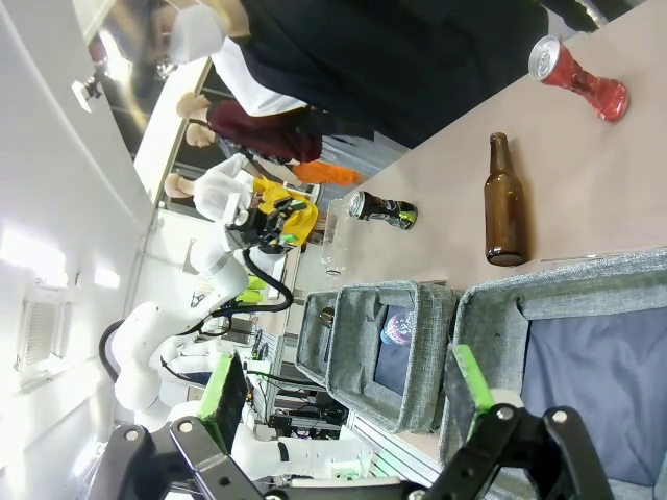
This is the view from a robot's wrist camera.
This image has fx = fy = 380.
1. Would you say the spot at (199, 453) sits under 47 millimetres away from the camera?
No
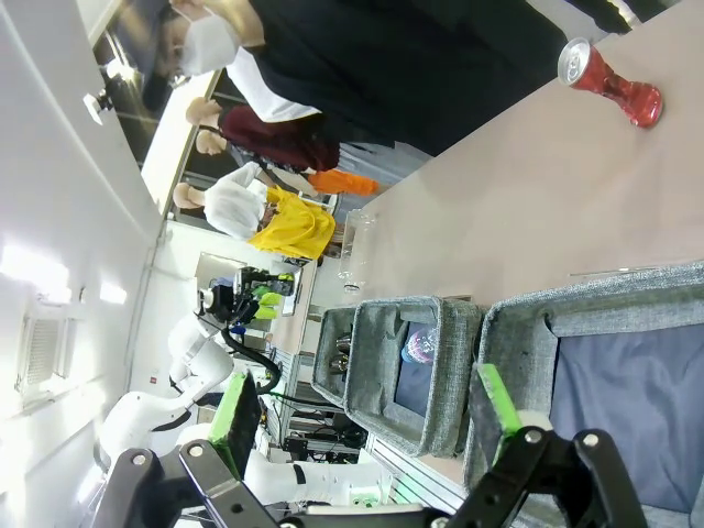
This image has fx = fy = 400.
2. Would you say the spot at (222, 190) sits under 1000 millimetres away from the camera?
No
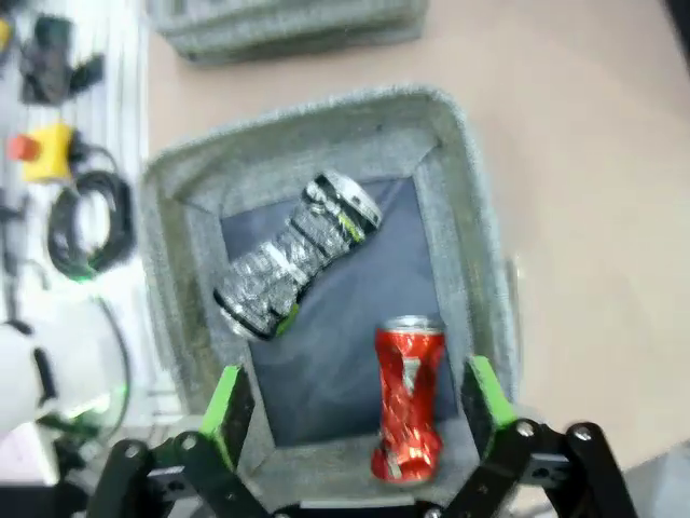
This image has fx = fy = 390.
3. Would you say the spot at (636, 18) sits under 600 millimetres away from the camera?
Yes
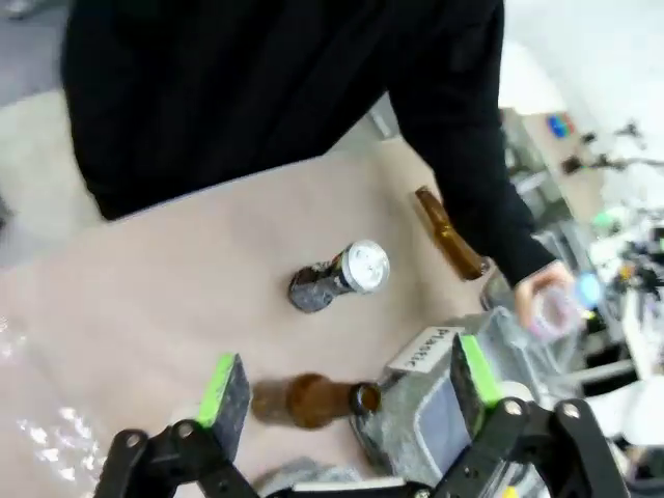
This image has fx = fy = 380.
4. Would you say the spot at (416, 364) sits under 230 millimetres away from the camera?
No
